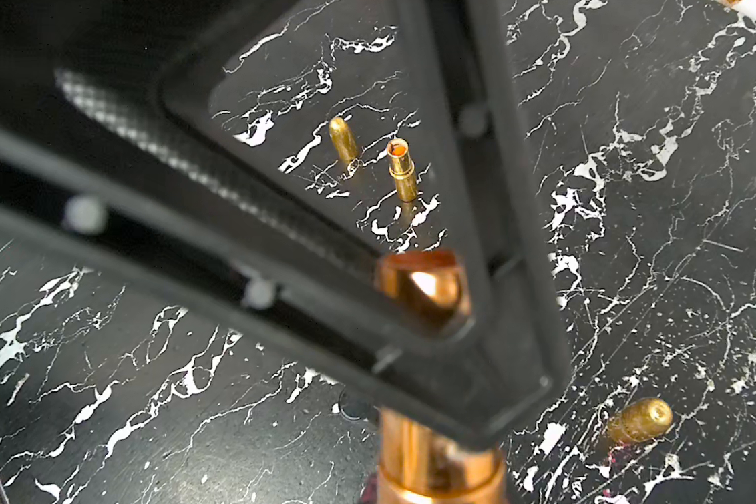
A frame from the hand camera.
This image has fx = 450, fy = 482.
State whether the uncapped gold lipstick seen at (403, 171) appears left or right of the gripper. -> Left.
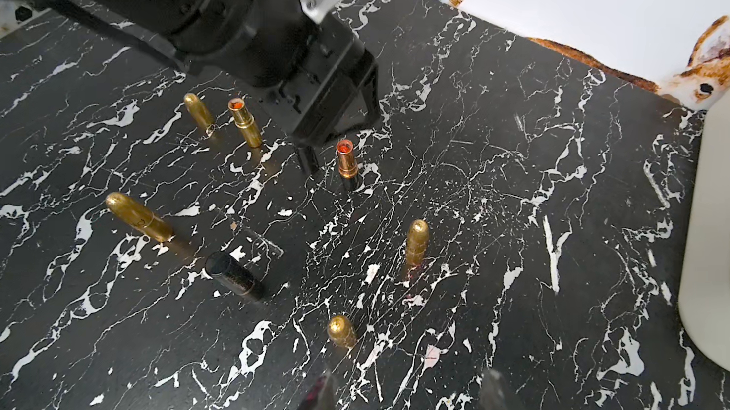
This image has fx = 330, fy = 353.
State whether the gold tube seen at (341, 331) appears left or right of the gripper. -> Left.
